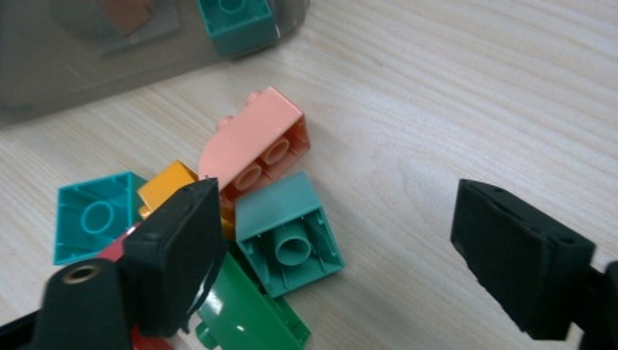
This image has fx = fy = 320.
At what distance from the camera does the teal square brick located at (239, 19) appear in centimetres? 14.8 cm
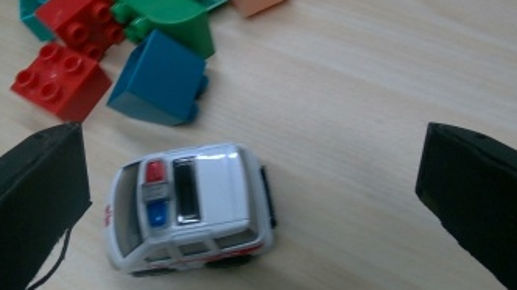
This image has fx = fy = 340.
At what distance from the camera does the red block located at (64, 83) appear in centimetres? 15.7 cm
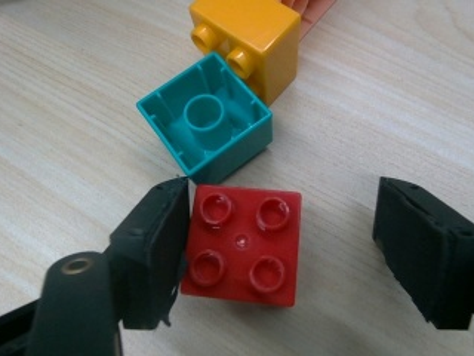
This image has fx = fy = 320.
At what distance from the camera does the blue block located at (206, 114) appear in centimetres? 10.6 cm
